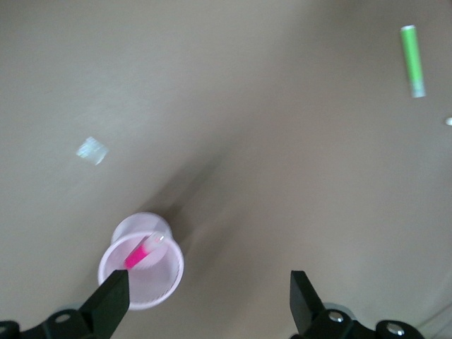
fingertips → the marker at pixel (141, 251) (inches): 8
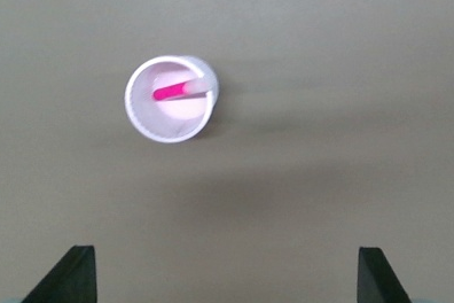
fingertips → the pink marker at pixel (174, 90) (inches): 15
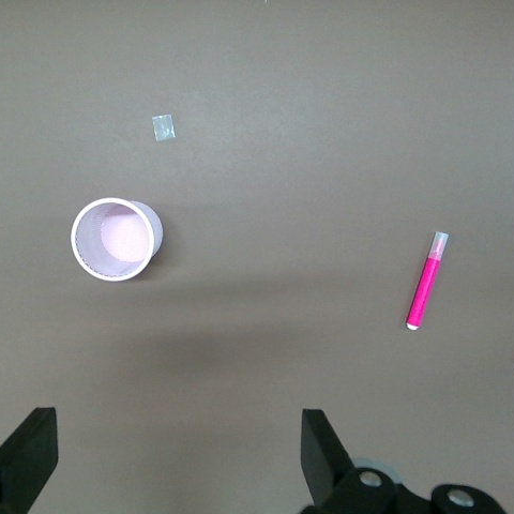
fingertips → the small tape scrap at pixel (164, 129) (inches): 16
